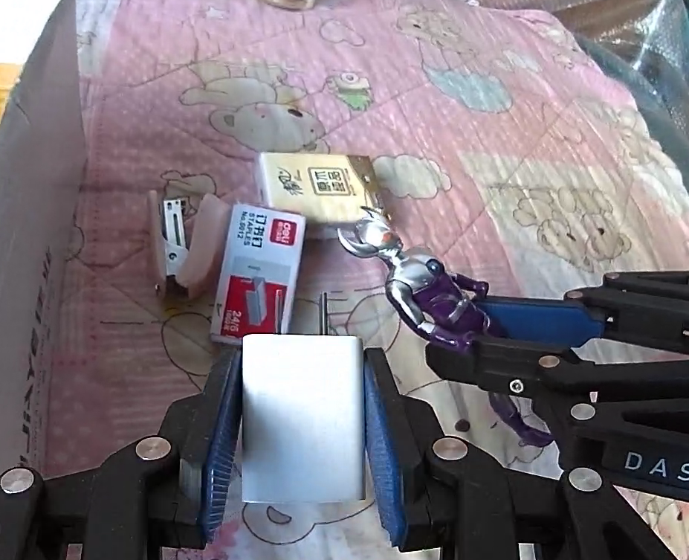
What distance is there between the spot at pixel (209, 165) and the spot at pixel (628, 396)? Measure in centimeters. 25.9 cm
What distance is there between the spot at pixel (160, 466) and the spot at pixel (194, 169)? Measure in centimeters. 23.3 cm
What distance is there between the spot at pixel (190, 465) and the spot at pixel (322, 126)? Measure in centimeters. 29.8 cm
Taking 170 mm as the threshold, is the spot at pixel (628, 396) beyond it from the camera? nope
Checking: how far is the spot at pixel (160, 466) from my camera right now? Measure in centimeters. 7.3 cm
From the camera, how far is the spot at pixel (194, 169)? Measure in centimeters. 27.3 cm
